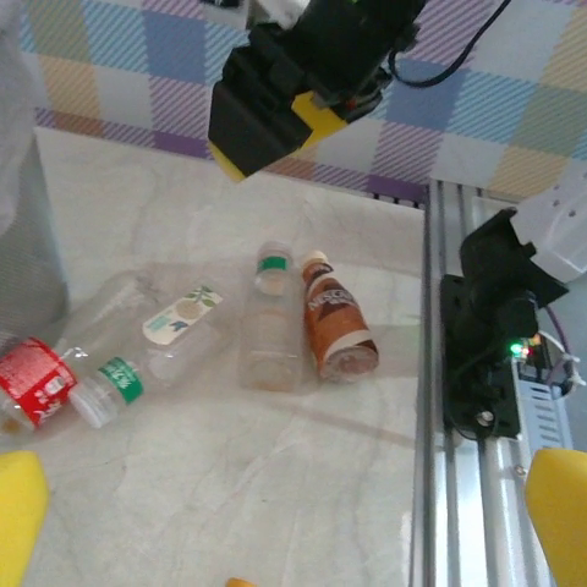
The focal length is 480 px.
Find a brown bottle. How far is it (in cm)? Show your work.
Position in the image: (344, 349)
Edges: (306, 327), (357, 306)
Size in pixels = √((357 - 306)² + (327 - 306)²) = 55 px
Real size ≈ 5.2 cm
Distance from the camera = focal length × real size / size in pixels = 480 × 5.2 / 55 = 45.4 cm
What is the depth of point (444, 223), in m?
0.66
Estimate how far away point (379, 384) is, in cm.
46.7
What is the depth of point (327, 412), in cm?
44.1
